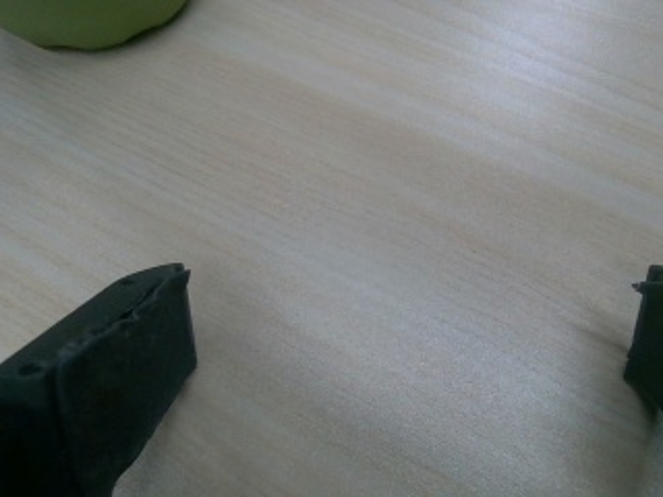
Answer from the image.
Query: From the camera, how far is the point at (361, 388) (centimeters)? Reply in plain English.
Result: The point at (361, 388) has a depth from the camera of 9.6 centimeters.
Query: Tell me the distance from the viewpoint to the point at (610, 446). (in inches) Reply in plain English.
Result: The point at (610, 446) is at a depth of 3.4 inches.
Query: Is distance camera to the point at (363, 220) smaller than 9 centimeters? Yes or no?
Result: no
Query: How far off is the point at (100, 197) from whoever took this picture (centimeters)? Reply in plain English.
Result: The z-distance from the camera to the point at (100, 197) is 12.2 centimeters.
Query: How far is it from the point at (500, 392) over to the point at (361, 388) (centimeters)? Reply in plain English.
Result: The real-world distance between the point at (500, 392) and the point at (361, 388) is approximately 3.0 centimeters.
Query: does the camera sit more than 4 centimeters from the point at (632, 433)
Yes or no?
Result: yes
